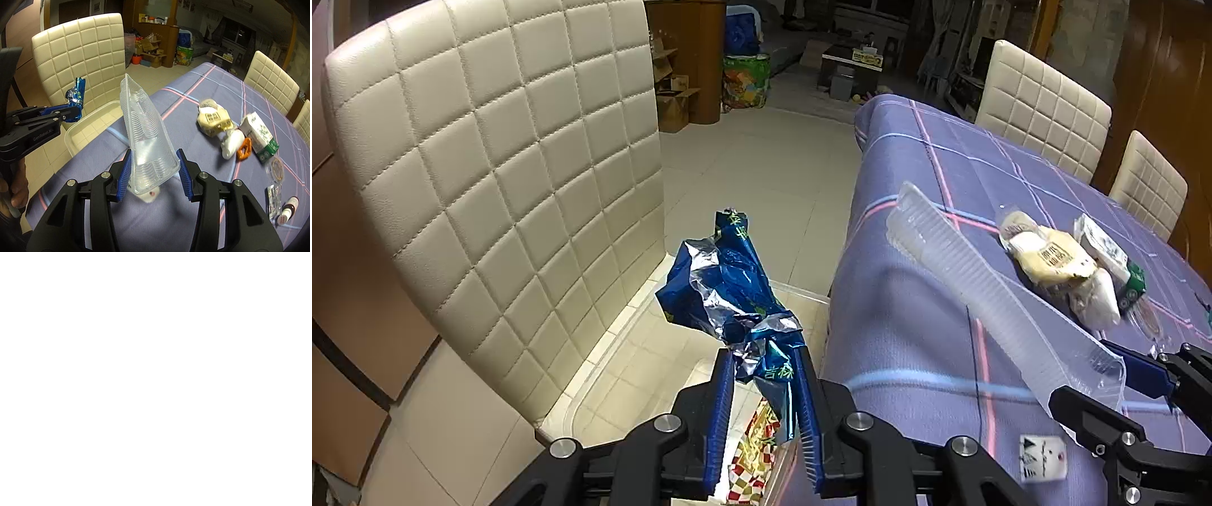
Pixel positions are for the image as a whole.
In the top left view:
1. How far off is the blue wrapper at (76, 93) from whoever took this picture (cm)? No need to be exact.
17
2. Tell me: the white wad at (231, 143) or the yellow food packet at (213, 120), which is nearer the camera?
white wad
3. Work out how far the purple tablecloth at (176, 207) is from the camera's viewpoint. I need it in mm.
117
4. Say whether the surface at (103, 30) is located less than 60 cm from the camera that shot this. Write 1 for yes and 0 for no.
1
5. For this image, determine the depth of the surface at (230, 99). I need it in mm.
287
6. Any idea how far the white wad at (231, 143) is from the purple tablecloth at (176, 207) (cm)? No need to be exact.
11
